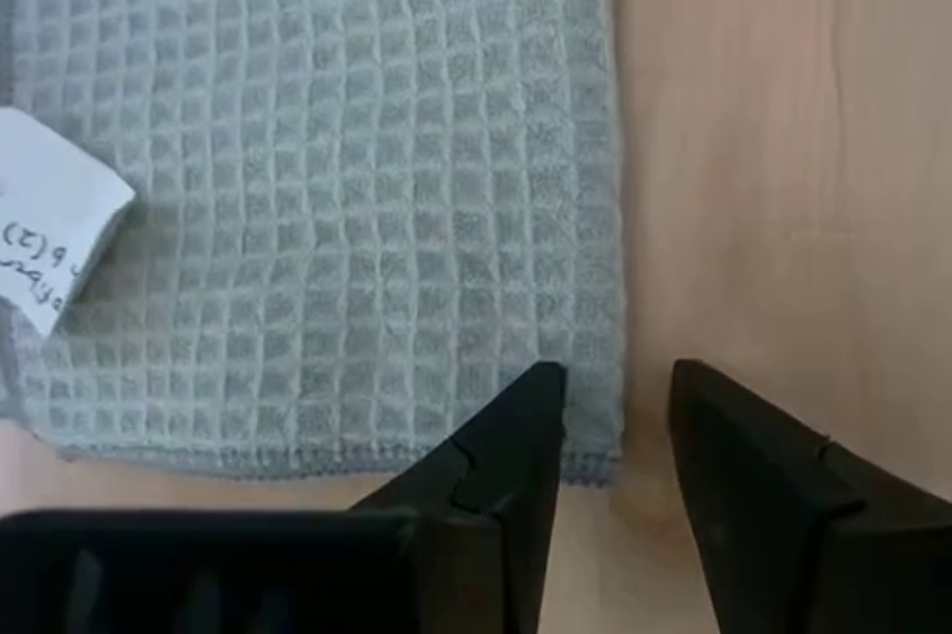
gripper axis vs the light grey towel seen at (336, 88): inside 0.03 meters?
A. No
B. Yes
A.
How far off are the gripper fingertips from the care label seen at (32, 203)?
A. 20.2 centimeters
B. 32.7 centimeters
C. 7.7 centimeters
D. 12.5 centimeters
D.
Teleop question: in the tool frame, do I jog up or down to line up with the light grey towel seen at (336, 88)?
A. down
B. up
B.
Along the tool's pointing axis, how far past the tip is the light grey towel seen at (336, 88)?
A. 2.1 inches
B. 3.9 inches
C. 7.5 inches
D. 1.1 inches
D.
